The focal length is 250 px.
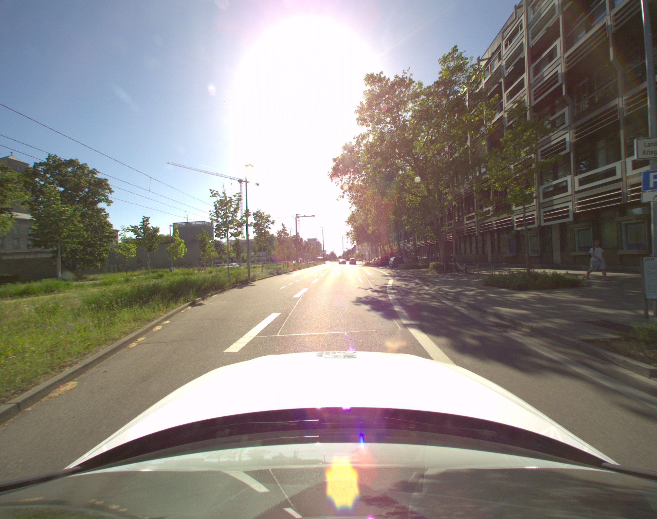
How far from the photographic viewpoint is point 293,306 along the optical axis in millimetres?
8052

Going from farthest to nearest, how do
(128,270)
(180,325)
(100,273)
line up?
(128,270) → (100,273) → (180,325)

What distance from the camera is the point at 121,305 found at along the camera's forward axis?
7.17 metres

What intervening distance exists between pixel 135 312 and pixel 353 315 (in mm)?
5780

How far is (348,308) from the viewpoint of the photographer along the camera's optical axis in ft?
24.8

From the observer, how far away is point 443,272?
20.1m

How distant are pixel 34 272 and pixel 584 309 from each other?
5886cm

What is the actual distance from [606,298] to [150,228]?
2999 centimetres

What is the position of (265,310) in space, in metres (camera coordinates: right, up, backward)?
(-2.02, -1.56, -7.36)

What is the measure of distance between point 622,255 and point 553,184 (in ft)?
17.9

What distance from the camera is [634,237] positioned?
1229cm

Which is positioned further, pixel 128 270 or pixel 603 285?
pixel 128 270

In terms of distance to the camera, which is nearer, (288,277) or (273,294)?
(273,294)

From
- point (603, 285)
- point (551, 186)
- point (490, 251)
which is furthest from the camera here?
point (490, 251)

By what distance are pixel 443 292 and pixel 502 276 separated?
2.86 meters

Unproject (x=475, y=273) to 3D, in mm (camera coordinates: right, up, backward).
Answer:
(9763, -1077, -16895)

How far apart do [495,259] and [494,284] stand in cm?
1451

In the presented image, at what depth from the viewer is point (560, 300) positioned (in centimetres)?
710

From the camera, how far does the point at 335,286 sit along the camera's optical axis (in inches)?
528

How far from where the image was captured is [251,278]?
1792 cm

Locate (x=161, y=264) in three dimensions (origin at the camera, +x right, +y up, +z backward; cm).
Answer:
(-3710, -150, -5320)

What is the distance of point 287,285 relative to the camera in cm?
1459

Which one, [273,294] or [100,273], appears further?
[100,273]
